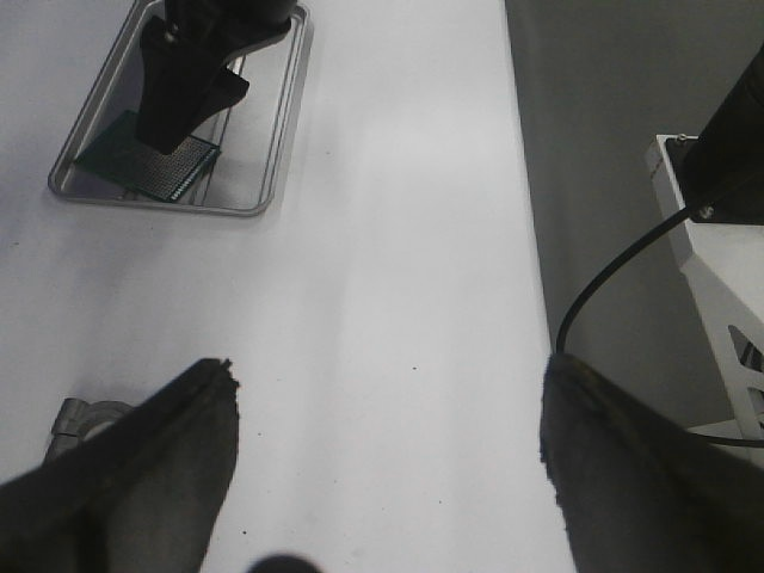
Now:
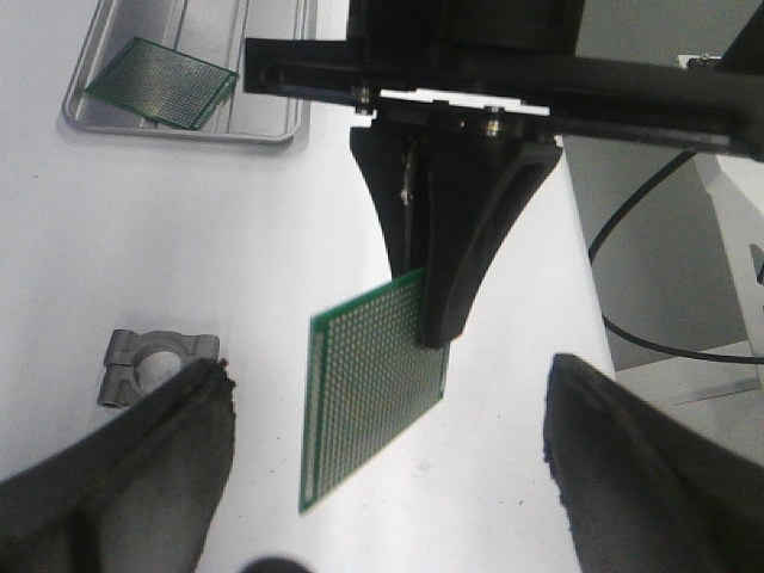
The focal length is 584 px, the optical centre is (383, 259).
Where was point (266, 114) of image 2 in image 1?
[242, 187]
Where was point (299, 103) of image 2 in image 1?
[275, 176]
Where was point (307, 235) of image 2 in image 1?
[268, 307]
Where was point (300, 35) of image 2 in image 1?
[282, 116]
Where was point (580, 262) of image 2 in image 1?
[541, 342]
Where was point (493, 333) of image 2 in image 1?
[446, 414]
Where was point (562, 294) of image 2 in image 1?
[520, 375]
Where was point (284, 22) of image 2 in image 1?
[270, 99]
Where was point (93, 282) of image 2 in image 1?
[55, 349]
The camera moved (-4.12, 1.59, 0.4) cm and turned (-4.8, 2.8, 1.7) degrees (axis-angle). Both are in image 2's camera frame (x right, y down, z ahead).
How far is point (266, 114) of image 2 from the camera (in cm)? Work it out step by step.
Match in image 1: (242, 187)
Lens distortion: small
Corrected for the turn = (242, 187) rotated by (4.8, -2.8, -1.7) degrees = (206, 140)
Disparity in x = 206 − 266 = -60 px
Pixels from centre = 206 − 383 = -177 px
Depth = (focal length × move right − pixels from centre × move ahead) / disparity = (584 × (-4.12) − (-177) × 0.4) / (-60) = (-2406.08 − (-70.8)) / (-60) = -2335.28 / (-60) = 38.9 cm
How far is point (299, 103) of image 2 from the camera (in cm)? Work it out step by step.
Match in image 1: (275, 176)
Lens distortion: small
Corrected for the turn = (275, 176) rotated by (4.8, -2.8, -1.7) degrees = (240, 128)
Disparity in x = 240 − 299 = -59 px
Pixels from centre = 240 − 383 = -143 px
Depth = (focal length × move right − pixels from centre × move ahead) / disparity = (584 × (-4.12) − (-143) × 0.4) / (-59) = (-2406.08 − (-57.2)) / (-59) = -2348.88 / (-59) = 39.8 cm
